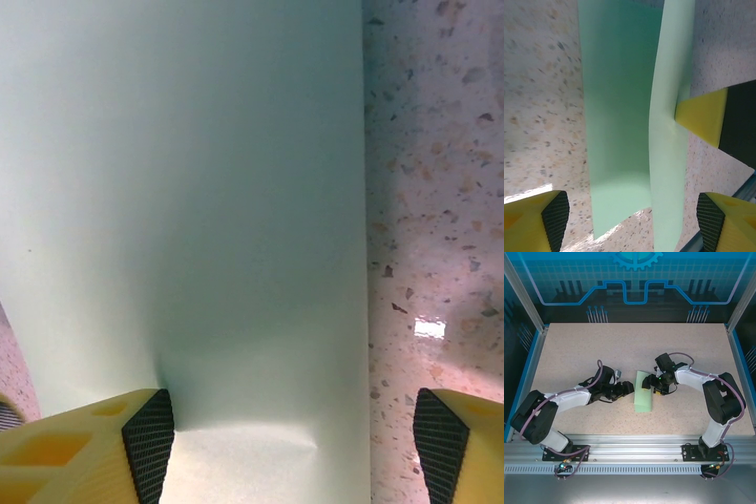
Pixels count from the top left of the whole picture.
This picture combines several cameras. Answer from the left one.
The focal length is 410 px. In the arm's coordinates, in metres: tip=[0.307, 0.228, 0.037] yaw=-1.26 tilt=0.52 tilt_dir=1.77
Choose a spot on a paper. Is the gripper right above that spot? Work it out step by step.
Paper: pixel (161, 211)
Going straight down, the gripper lands at: (316, 378)
Gap right in the picture ≈ -0.035 m
Gap up in the picture ≈ 0.041 m
Picture right, in the arm's axes = (cos(yaw), sin(yaw)) = (cos(-1.26), sin(-1.26)) = (0.306, -0.952)
Picture up, in the arm's axes = (-sin(yaw), cos(yaw)) = (0.952, 0.306)
Move = gap right · picture right + gap up · picture up = -0.035 · (0.306, -0.952) + 0.041 · (0.952, 0.306) = (0.028, 0.046) m
New position = tip + move = (0.307, 0.228) + (0.028, 0.046) = (0.335, 0.274) m
Length of the move = √(0.028² + 0.046²) = 0.054 m
Lined up (within 0.02 m)? 0.054 ≥ 0.02, so no
